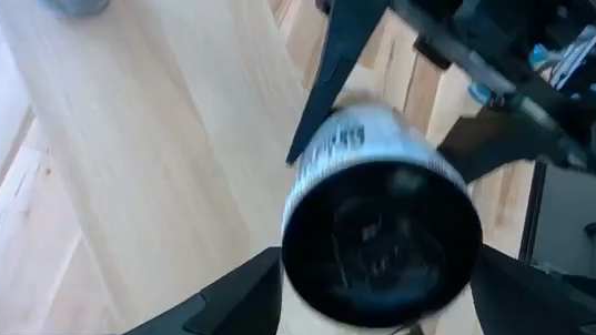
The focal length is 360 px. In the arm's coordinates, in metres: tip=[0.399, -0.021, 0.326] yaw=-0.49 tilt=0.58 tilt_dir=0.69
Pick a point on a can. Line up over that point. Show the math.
Can: pixel (381, 226)
Where the gripper would land: (373, 265)
Error right in the picture ≈ -0.002 m
Error up in the picture ≈ 0.010 m
Picture right, in the arm's axes = (cos(yaw), sin(yaw)) = (cos(-0.49), sin(-0.49)) = (0.882, -0.471)
Picture up, in the arm's axes = (-sin(yaw), cos(yaw)) = (0.471, 0.882)
Move = error right × picture right + error up × picture up = -0.002 × (0.882, -0.471) + 0.010 × (0.471, 0.882) = (0.003, 0.010) m
Target = tip + move = (0.399, -0.021) + (0.003, 0.010) = (0.402, -0.011) m
Distance to move = √(0.003² + 0.010²) = 0.010 m
Lined up to begin with (within 0.02 m)? 0.010 < 0.02, so yes
